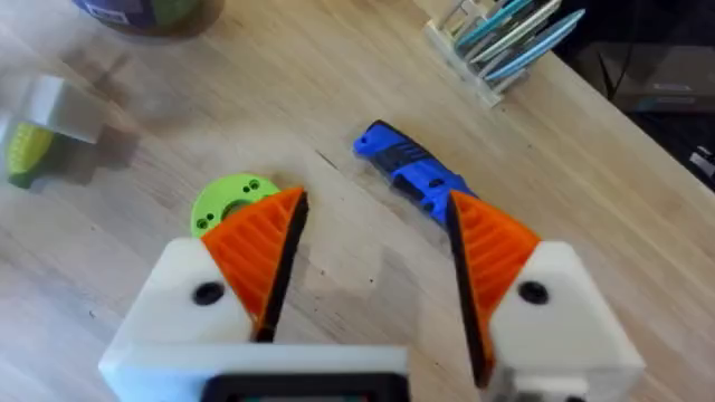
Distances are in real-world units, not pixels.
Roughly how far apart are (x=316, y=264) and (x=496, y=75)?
27.6 cm

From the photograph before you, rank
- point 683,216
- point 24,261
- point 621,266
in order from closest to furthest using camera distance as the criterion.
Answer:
1. point 24,261
2. point 621,266
3. point 683,216

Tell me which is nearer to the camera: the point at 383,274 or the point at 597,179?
the point at 383,274

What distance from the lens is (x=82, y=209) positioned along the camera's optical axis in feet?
1.180

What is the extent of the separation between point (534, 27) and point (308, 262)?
12.68 inches

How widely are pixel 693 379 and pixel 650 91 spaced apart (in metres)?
1.553

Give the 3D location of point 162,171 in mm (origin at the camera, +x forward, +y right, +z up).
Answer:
(383, -187, 22)

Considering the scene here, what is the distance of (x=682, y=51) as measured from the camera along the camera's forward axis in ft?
5.775

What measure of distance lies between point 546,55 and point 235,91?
39.4 centimetres

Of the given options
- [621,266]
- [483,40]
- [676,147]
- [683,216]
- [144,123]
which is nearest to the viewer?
[144,123]

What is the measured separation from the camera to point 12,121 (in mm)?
361

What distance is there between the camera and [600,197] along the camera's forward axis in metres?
0.500

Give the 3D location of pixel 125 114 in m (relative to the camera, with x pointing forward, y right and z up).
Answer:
(0.387, -0.224, 0.077)

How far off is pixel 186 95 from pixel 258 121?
0.074 m

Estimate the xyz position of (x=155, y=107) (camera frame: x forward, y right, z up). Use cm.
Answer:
(39.5, -20.0, 8.5)

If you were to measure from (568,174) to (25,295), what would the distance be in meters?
0.561

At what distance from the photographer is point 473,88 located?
488 millimetres

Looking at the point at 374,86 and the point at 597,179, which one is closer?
the point at 374,86

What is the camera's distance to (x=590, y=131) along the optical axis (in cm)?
52.0

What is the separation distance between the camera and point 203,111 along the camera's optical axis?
15.97 inches

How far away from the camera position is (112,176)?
372 mm

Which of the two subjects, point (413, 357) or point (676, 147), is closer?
point (413, 357)

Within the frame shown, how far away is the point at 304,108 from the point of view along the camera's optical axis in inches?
17.01
